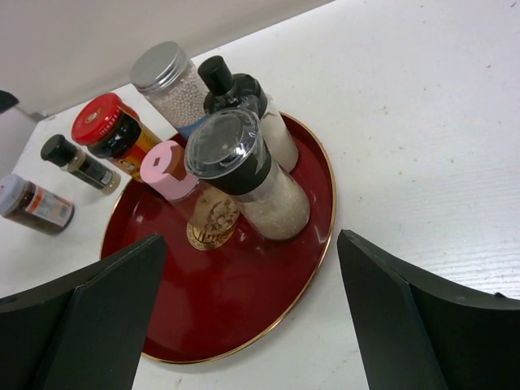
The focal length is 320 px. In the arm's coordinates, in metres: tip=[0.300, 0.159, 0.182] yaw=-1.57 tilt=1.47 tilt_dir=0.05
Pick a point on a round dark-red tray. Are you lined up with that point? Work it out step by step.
Round dark-red tray: at (224, 296)
Where the gripper would land if lowered vertically: (340, 315)
Error right in the picture ~ -0.111 m
Error up in the picture ~ 0.030 m
Picture right, in the arm's axes = (cos(yaw), sin(yaw)) = (cos(-1.57), sin(-1.57)) = (0.001, -1.000)
Picture up, in the arm's axes = (-sin(yaw), cos(yaw)) = (1.000, 0.001)
Move = error right * picture right + error up * picture up = -0.111 * (0.001, -1.000) + 0.030 * (1.000, 0.001) = (0.030, 0.111) m
Goal = tip + move = (0.300, 0.159) + (0.030, 0.111) = (0.330, 0.270) m
Length of the move = sqrt(0.030**2 + 0.111**2) = 0.115 m
Lined up (within 0.02 m)? 0.115 >= 0.02, so no
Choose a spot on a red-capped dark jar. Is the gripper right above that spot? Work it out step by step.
Red-capped dark jar: at (107, 126)
Where the gripper would land if lowered vertically: (340, 315)
Error right in the picture ~ -0.172 m
Error up in the picture ~ 0.171 m
Picture right, in the arm's axes = (cos(yaw), sin(yaw)) = (cos(-1.57), sin(-1.57)) = (0.001, -1.000)
Picture up, in the arm's axes = (-sin(yaw), cos(yaw)) = (1.000, 0.001)
Move = error right * picture right + error up * picture up = -0.172 * (0.001, -1.000) + 0.171 * (1.000, 0.001) = (0.171, 0.172) m
Goal = tip + move = (0.300, 0.159) + (0.171, 0.172) = (0.471, 0.331) m
Length of the move = sqrt(0.171**2 + 0.172**2) = 0.243 m
Lined up (within 0.02 m)? 0.243 >= 0.02, so no
